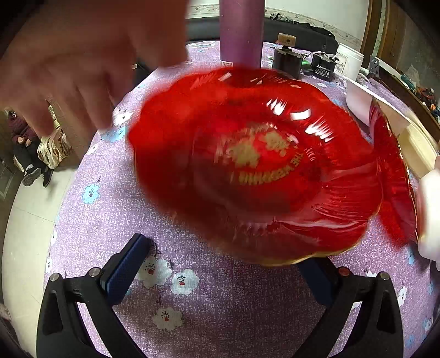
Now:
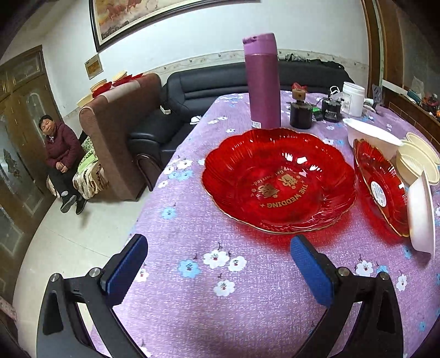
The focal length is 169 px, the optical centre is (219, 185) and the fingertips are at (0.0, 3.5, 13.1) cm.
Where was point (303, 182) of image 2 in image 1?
[297, 148]
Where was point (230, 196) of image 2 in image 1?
[180, 162]
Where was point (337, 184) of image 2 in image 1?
[347, 159]
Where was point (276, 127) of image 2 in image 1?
[257, 69]
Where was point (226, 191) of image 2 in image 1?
[173, 154]
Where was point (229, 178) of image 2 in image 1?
[181, 132]
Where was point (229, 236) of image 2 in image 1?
[172, 235]
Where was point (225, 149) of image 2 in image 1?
[179, 91]
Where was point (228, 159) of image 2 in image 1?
[183, 104]
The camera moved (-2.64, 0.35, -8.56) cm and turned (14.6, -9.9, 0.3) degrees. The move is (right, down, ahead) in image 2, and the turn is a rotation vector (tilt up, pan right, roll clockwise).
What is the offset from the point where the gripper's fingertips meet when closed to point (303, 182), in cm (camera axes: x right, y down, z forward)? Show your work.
In image 1: (297, 148)
Lens distortion: too large to triangulate
Depth ≈ 23.3 cm
Right of the camera ≈ 12.7 cm
Down from the camera ≈ -0.4 cm
From the fingertips = (right, down, depth) - fingertips = (12.7, -0.4, 23.3) - (0.0, 3.5, 13.1) = (12.7, -3.9, 10.2) cm
Between the fingers? no
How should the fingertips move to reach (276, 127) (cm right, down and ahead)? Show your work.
In image 1: (257, 69)
Lens distortion: too large to triangulate
Depth ≈ 31.3 cm
Right of the camera ≈ 11.6 cm
Down from the camera ≈ -11.6 cm
From the fingertips = (right, down, depth) - fingertips = (11.6, -11.6, 31.3) - (0.0, 3.5, 13.1) = (11.6, -15.1, 18.2) cm
Between the fingers? no
